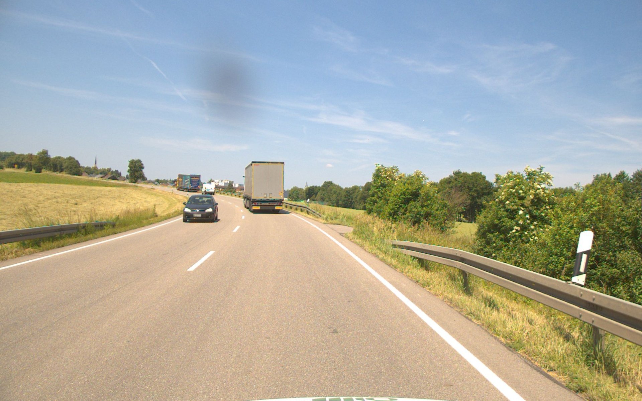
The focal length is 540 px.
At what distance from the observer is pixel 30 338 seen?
5808 mm

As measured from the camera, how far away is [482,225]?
2057cm

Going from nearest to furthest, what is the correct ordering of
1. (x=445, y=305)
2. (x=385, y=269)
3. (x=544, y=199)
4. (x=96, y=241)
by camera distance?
1. (x=445, y=305)
2. (x=385, y=269)
3. (x=96, y=241)
4. (x=544, y=199)

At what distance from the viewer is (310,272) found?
1105cm

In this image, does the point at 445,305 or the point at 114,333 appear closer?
the point at 114,333

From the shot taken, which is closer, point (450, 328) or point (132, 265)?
point (450, 328)

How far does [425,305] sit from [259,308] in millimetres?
2354

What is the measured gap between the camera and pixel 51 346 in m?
5.46

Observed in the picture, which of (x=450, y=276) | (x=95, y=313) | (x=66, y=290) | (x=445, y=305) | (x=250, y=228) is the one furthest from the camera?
(x=250, y=228)

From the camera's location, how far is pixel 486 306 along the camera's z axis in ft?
23.8

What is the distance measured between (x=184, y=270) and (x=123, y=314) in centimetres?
414

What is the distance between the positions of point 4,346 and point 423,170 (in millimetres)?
32264

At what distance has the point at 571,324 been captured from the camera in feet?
19.0

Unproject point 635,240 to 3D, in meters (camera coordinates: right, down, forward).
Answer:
(7.04, 0.94, 12.29)

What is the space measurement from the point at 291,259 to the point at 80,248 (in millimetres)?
6554

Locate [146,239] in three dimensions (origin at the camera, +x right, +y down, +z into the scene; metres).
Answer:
(-6.32, 1.40, 18.99)

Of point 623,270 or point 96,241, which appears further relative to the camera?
point 96,241

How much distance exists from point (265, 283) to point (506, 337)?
4673 millimetres

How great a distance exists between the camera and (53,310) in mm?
7197

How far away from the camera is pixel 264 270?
11345mm

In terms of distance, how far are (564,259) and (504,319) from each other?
7.92 m

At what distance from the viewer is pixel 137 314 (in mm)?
7015

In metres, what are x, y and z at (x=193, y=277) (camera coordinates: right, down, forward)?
(-2.55, 1.47, 10.34)
